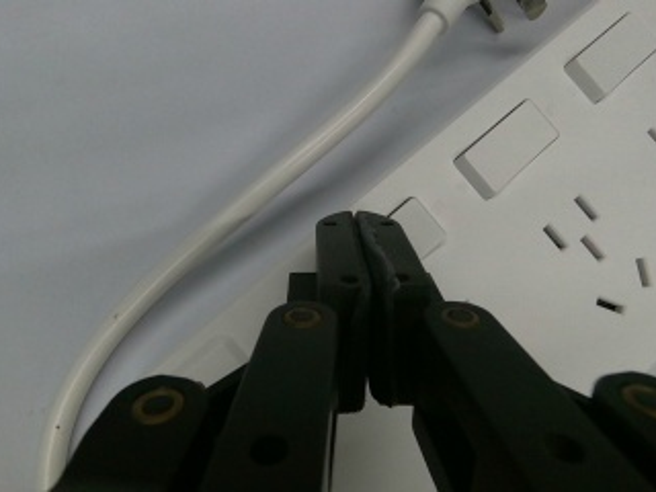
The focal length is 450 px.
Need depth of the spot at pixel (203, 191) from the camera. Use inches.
It's about 5.3 inches away.
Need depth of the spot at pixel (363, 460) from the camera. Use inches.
It's about 4.1 inches away.
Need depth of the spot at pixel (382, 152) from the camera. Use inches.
It's about 5.6 inches away.
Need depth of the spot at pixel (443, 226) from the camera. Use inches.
It's about 4.5 inches away.
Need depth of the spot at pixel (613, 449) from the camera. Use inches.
It's about 1.9 inches away.
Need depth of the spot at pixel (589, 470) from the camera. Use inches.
It's about 1.8 inches away.
